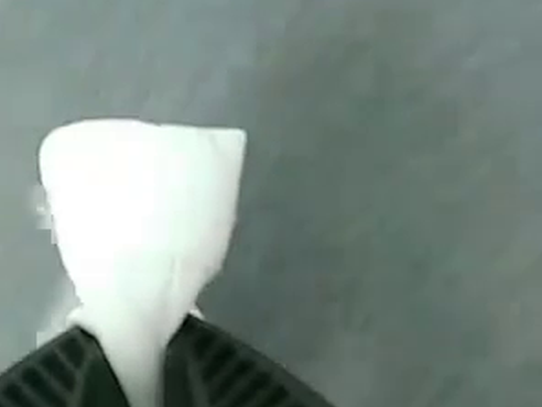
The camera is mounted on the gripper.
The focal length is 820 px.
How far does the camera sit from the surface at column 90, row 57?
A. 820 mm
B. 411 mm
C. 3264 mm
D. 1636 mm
B
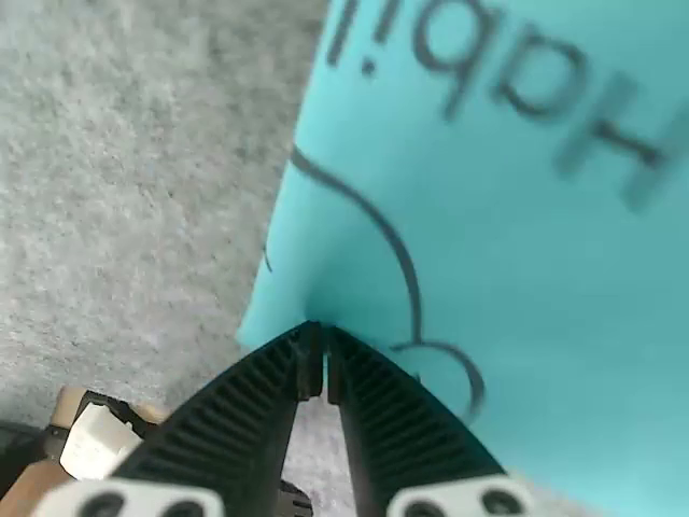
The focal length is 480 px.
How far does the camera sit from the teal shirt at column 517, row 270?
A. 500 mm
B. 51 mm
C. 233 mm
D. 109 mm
D
